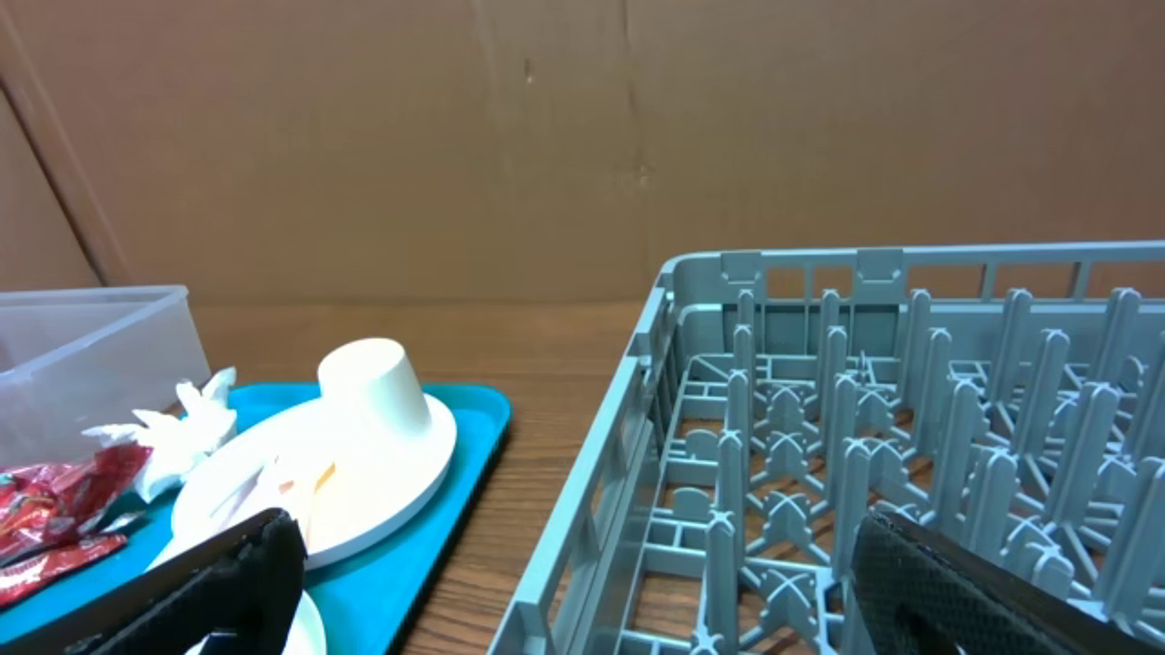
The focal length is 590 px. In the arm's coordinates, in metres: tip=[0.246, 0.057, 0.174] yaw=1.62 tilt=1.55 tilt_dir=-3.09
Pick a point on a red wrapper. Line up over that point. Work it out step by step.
Red wrapper: at (59, 497)
Spot straight below the gripper: below the picture
Offset right in the picture ≈ -0.357 m
Offset up in the picture ≈ 0.219 m
Picture right, in the arm's axes = (cos(yaw), sin(yaw)) = (cos(1.62), sin(1.62)) = (-0.049, 0.999)
Picture up, in the arm's axes = (-sin(yaw), cos(yaw)) = (-0.999, -0.049)
Move = offset right · picture right + offset up · picture up = -0.357 · (-0.049, 0.999) + 0.219 · (-0.999, -0.049) = (-0.201, -0.367) m
New position = tip + move = (0.246, 0.057) + (-0.201, -0.367) = (0.045, -0.310) m
Length of the move = √((-0.201)² + (-0.367)²) = 0.418 m
Lined up before moving (within 0.02 m)? 0.418 ≥ 0.02, so no
